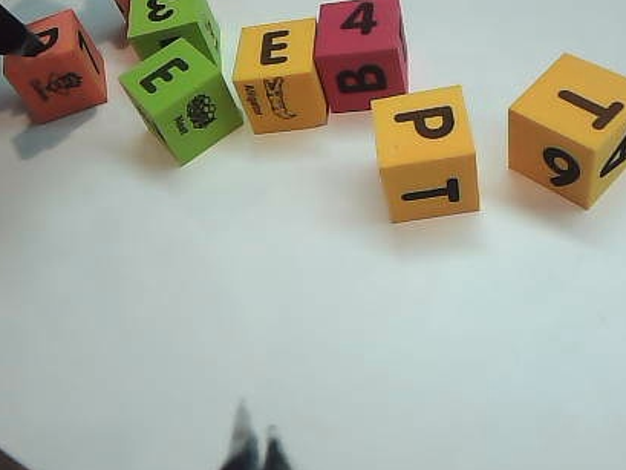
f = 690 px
Q: The point at 107,346 is how far from the camera?
A: 392 millimeters
Q: Where along the depth axis is the point at 518,346, counting from the camera?
A: 339 millimeters
Q: The point at 360,54 or the point at 458,328, which one's closer?
A: The point at 458,328
Q: Estimate depth: the point at 326,228.
A: 402 millimeters
